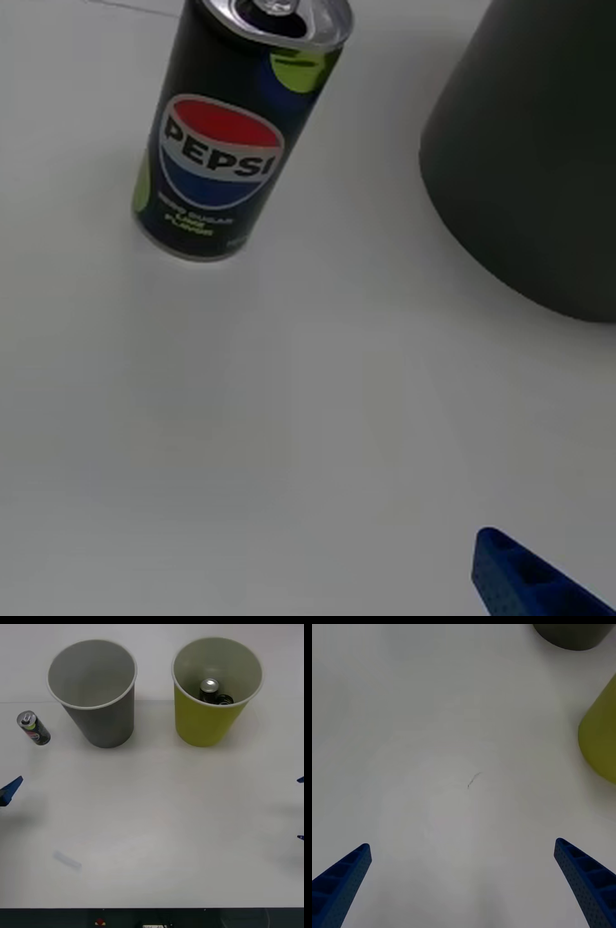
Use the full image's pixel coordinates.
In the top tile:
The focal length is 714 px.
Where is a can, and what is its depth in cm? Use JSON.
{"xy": [236, 104], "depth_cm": 22.7}
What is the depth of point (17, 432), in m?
0.238
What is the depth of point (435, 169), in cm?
35.5
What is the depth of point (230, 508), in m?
0.246
